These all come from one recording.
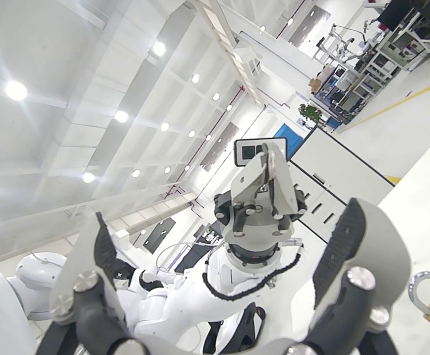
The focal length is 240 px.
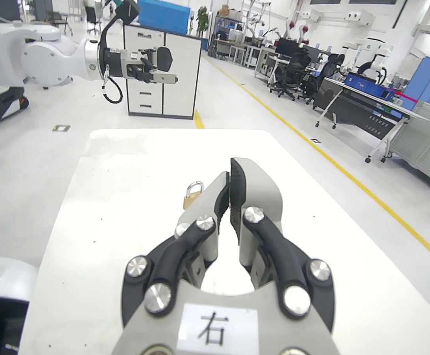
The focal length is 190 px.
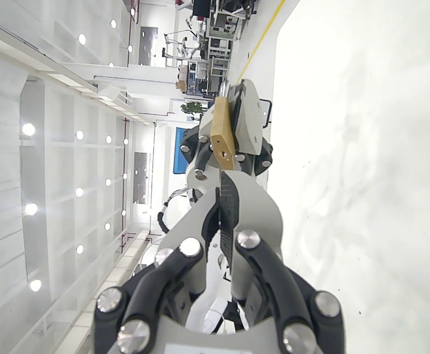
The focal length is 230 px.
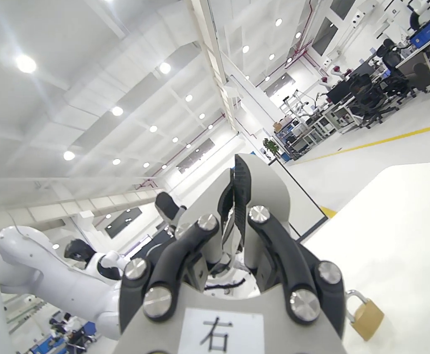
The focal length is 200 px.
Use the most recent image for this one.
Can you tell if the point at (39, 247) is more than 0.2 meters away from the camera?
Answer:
yep
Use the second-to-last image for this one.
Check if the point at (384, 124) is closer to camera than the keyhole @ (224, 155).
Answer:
nope
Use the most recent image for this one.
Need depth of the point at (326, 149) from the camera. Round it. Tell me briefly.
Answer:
The point at (326, 149) sits 4.8 meters from the camera.
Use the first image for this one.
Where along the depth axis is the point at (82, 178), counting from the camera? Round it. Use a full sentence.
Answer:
Judging by eye, the point at (82, 178) is 4.8 meters from the camera.
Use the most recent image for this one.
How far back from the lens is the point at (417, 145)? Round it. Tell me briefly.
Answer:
The point at (417, 145) sits 1.9 meters from the camera.
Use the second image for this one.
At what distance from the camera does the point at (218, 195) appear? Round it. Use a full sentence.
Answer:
The camera sees the point at (218, 195) at a depth of 0.1 meters.
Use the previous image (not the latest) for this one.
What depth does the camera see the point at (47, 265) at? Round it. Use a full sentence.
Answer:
The z-distance from the camera to the point at (47, 265) is 3.7 meters.
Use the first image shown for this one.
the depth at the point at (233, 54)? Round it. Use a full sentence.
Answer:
The point at (233, 54) lies at roughly 6.0 meters from the camera.
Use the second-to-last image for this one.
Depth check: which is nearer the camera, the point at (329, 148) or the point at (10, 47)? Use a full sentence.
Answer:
When the point at (329, 148) and the point at (10, 47) are compared by distance to the camera, the closer is the point at (329, 148).
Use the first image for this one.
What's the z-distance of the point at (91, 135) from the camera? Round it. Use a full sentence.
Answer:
From the lens, the point at (91, 135) is about 4.2 meters away.
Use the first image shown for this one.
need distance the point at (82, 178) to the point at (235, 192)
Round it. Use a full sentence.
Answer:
Measured point to point, the point at (82, 178) and the point at (235, 192) are 5.3 meters apart.
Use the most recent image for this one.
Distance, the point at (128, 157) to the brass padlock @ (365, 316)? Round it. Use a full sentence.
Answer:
The vector from the point at (128, 157) to the brass padlock @ (365, 316) has a length of 6.8 meters.
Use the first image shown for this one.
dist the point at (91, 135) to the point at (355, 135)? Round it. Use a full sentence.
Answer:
Measured point to point, the point at (91, 135) and the point at (355, 135) are 5.1 meters apart.
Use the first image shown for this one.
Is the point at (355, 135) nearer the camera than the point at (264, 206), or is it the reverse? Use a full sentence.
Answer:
Between the point at (355, 135) and the point at (264, 206), the lens is nearest to the point at (264, 206).
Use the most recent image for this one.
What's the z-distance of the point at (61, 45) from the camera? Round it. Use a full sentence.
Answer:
The point at (61, 45) has a depth from the camera of 2.9 meters.
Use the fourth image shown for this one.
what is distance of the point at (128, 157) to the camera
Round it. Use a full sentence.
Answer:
The distance between the lens and the point at (128, 157) is 6.3 meters.
